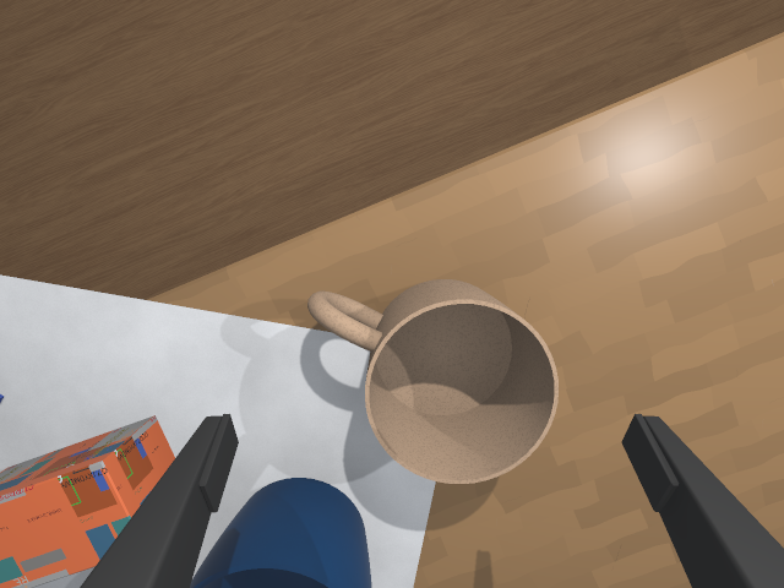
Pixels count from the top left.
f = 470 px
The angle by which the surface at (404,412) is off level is 88 deg.
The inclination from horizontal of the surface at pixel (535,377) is 90 deg.
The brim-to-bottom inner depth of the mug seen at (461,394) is 6.6 centimeters.
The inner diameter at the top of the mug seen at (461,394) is 7.9 centimeters.
